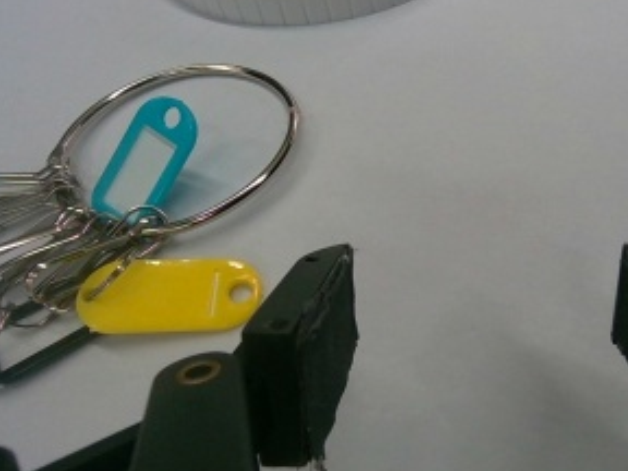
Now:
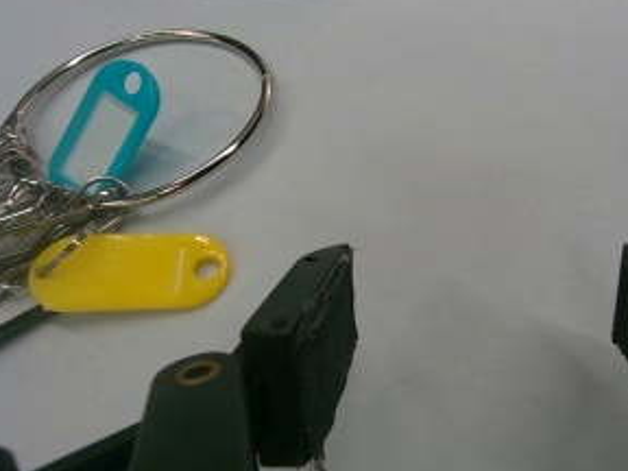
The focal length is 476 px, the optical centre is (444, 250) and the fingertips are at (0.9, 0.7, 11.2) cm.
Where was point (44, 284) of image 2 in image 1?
[90, 307]
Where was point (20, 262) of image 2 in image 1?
[67, 286]
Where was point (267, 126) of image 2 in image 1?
[295, 156]
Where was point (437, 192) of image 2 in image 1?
[451, 216]
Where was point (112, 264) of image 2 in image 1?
[152, 288]
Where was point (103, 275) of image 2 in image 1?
[144, 298]
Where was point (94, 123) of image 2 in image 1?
[136, 155]
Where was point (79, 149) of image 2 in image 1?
[121, 179]
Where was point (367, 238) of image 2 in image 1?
[380, 256]
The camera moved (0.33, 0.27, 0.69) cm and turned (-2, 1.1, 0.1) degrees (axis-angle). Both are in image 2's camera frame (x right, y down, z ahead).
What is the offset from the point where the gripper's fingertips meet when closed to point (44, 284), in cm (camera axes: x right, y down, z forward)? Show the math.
Match in image 1: (90, 307)
Lens distortion: small
Without the rotation = (90, 307) rotated by (2, -1.1, -0.1) degrees = (77, 292)
Disparity in x = 77 - 44 = 33 px
Pixels from centre = 77 - 444 = -367 px
Depth = (focal length × move right - pixels from centre × move ahead) / disparity = (476 × 0.33 - (-367) × 0.69) / 33 = (157.08 - (-253.23)) / 33 = 410.31 / 33 = 12.4 cm
Right of the camera = (x - centre x) × depth / focal length = (44 - 444) × 12.4 / 476 = -10.4 cm
Down from the camera = (y - centre y) × depth / focal length = (284 - 250) × 12.4 / 476 = 0.9 cm
From the fingertips = (right, down, depth) - fingertips = (-10.4, 0.9, 12.4) - (0.9, 0.7, 11.2) = (-11.3, 0.2, 1.2) cm
Would closing now pinch that exact spot? no
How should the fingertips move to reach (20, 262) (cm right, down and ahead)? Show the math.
Match in image 1: (67, 286)
Lens distortion: small
Without the rotation = (67, 286) rotated by (2, -1.1, -0.1) degrees = (53, 270)
Disparity in x = 53 - 20 = 33 px
Pixels from centre = 53 - 444 = -391 px
Depth = (focal length × move right - pixels from centre × move ahead) / disparity = (476 × 0.33 - (-391) × 0.69) / 33 = (157.08 - (-269.79)) / 33 = 426.87 / 33 = 12.9 cm
Right of the camera = (x - centre x) × depth / focal length = (20 - 444) × 12.9 / 476 = -11.5 cm
Down from the camera = (y - centre y) × depth / focal length = (262 - 250) × 12.9 / 476 = 0.3 cm
From the fingertips = (right, down, depth) - fingertips = (-11.5, 0.3, 12.9) - (0.9, 0.7, 11.2) = (-12.4, -0.4, 1.7) cm
Would closing now pinch that exact spot? no
